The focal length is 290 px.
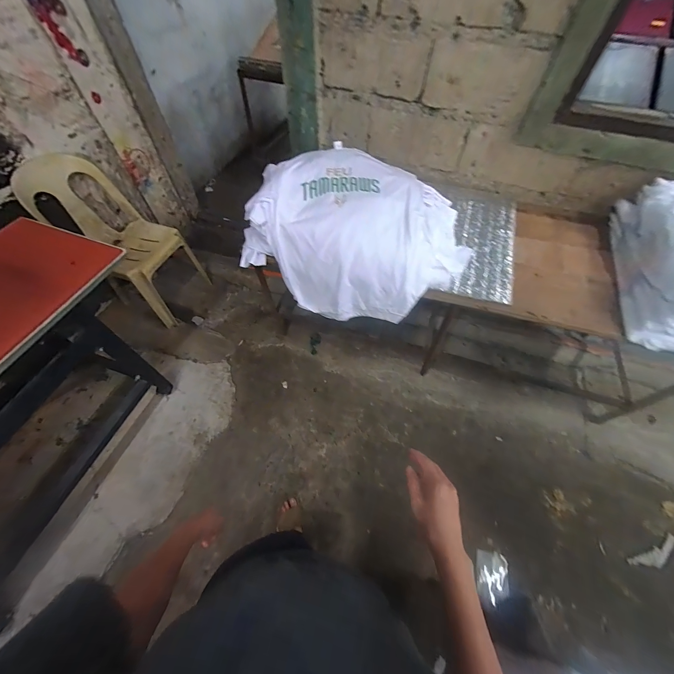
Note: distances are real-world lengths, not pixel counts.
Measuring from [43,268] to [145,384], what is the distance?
0.542 metres

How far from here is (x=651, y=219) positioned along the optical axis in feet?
2.965

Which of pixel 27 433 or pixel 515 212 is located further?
pixel 27 433

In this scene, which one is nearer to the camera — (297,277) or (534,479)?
(297,277)

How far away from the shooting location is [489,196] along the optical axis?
4.023 feet

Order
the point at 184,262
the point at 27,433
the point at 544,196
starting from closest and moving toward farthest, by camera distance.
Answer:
the point at 544,196
the point at 27,433
the point at 184,262

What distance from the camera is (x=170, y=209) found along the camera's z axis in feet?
6.309

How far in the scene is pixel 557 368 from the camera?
4.778 feet

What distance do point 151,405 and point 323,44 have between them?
170.0 cm

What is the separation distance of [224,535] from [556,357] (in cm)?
177.8

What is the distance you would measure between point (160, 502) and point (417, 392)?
1.231 metres

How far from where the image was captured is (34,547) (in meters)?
1.104

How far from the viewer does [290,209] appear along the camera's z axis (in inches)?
37.13

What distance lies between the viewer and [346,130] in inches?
48.78

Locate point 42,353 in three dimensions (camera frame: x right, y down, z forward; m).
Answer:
(-1.183, 0.066, 1.153)

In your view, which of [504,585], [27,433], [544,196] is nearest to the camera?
[504,585]

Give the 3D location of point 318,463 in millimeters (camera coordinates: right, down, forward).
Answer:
(-84, 564, 1285)

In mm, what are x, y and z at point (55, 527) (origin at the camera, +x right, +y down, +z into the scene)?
(-1128, 765, 1153)

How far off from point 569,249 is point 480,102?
0.618m

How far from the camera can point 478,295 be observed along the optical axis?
0.941m

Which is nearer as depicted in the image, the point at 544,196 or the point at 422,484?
the point at 422,484

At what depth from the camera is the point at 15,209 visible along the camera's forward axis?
48.34 inches

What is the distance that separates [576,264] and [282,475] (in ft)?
4.601
